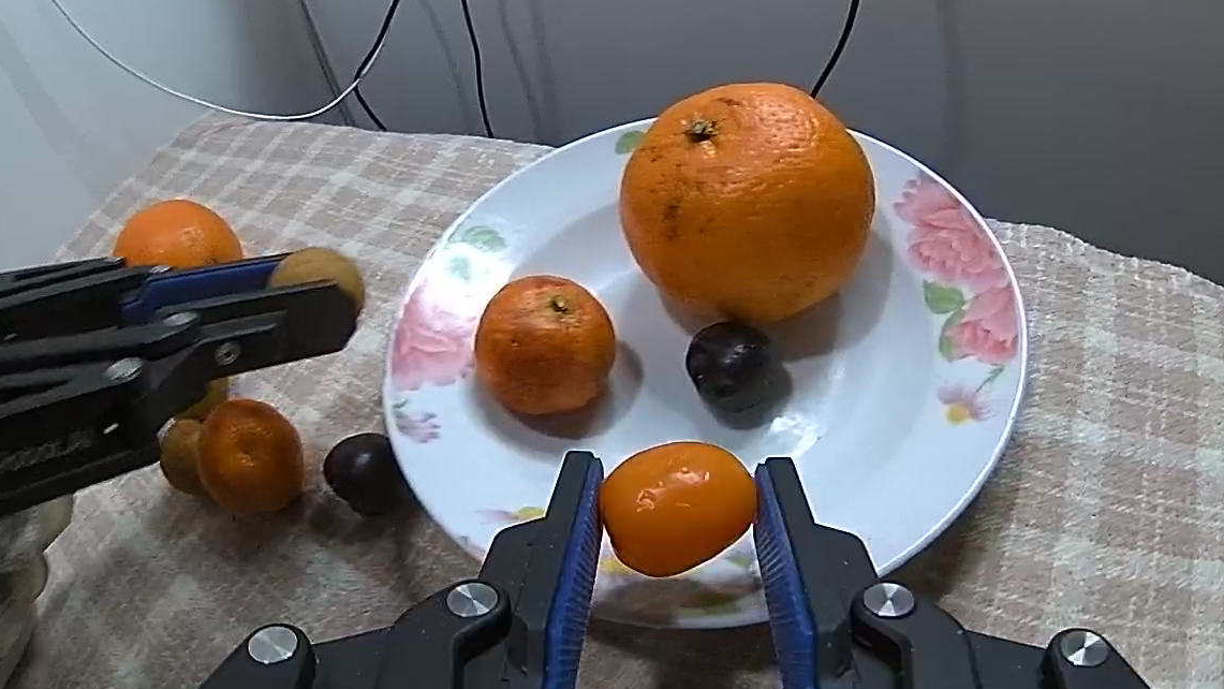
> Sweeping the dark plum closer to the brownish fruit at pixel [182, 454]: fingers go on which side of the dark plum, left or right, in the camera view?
Right
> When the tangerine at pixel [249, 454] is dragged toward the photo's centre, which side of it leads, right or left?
Right
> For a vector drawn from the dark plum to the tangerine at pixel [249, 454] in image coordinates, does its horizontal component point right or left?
Left
